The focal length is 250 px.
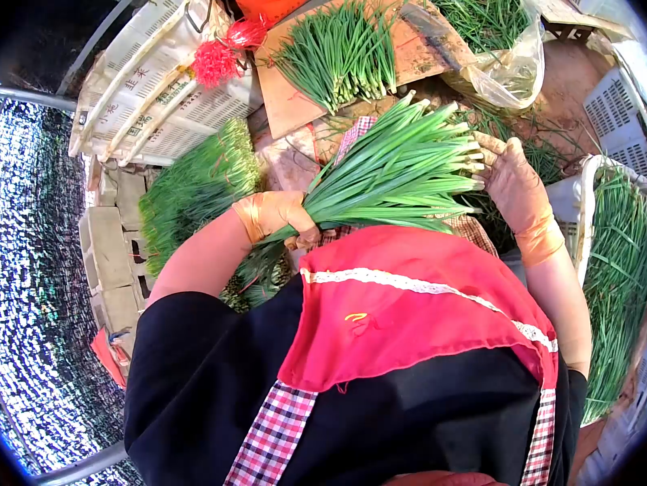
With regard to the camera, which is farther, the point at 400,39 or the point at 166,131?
the point at 166,131

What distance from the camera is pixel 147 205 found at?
103.4 cm

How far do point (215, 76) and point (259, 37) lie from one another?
0.176 meters

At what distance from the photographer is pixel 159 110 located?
58.7 centimetres

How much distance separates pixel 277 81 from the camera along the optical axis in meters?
0.565

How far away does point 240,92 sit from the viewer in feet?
2.375

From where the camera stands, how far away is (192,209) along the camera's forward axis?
2.980ft

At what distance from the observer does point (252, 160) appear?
2.799 ft

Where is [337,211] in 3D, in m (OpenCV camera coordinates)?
(0.017, -0.039, 0.307)

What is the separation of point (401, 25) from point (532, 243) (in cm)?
59.7

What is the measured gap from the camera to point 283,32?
0.546m

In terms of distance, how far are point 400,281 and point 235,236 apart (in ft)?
0.722

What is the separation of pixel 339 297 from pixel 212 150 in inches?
36.85

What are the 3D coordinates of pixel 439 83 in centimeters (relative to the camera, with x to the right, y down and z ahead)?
(37.7, -51.8, 62.4)

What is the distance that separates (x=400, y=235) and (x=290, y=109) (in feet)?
1.625

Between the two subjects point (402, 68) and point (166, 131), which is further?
point (166, 131)

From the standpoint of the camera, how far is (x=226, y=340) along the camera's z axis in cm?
17.0

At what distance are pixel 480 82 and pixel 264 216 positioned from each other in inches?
21.92

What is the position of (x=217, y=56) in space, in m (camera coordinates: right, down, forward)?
(-0.263, -0.452, 0.441)

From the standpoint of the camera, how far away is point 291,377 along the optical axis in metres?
0.131
